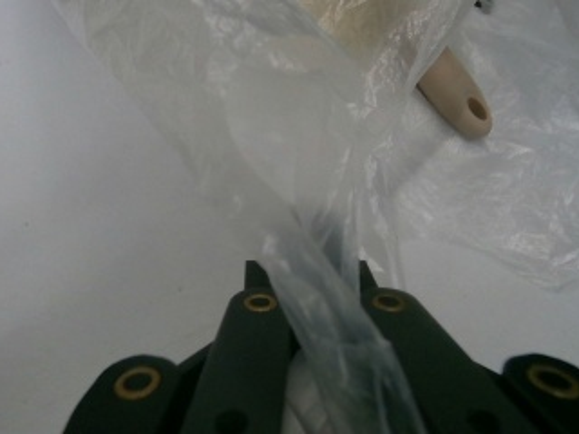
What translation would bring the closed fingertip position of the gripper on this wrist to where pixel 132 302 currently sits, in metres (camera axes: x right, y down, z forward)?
(-0.052, 0.021, 0.010)

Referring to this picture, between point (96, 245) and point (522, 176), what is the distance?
0.18m

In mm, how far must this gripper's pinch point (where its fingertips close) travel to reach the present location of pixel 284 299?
33

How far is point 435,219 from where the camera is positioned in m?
0.16

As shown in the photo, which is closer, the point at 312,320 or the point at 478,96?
the point at 312,320

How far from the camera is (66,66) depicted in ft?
0.58

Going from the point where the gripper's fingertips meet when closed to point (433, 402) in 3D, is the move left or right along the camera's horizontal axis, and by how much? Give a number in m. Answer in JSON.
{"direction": "right", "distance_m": 0.018}

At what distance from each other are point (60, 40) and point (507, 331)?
23.3 centimetres

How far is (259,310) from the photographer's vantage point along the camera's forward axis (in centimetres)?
7.7

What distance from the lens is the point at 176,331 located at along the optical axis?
12.2cm

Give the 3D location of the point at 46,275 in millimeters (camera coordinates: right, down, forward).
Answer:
(-81, 20, 124)

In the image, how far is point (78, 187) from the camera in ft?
0.47

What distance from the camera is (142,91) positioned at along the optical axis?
17.5cm

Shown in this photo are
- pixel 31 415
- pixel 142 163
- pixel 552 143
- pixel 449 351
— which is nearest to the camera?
pixel 449 351

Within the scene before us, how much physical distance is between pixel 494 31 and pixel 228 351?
256 mm

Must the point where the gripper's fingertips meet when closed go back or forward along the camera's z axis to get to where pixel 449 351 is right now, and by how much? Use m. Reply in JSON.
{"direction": "back", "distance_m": 0.051}

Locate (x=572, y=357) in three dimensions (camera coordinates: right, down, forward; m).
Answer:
(0.095, 0.048, 0.139)

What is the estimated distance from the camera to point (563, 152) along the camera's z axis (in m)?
0.20

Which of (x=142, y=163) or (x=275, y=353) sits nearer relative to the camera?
(x=275, y=353)

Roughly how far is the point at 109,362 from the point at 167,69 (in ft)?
0.43

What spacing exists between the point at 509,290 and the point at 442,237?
0.03m

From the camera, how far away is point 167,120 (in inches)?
6.63

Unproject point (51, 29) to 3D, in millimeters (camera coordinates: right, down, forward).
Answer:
(-121, -95, 190)

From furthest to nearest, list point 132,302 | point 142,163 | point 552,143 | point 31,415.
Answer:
point 552,143
point 142,163
point 132,302
point 31,415

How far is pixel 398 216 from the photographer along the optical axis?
6.28 inches

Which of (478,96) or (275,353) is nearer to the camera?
(275,353)

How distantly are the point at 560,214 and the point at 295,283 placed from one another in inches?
5.68
